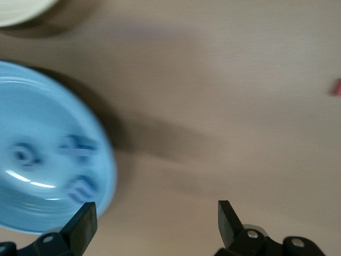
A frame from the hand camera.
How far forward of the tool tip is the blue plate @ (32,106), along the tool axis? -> 5.4 cm
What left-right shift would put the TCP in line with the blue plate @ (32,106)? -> 13.0 cm left
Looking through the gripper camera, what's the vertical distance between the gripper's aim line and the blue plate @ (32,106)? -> 7.6 cm up
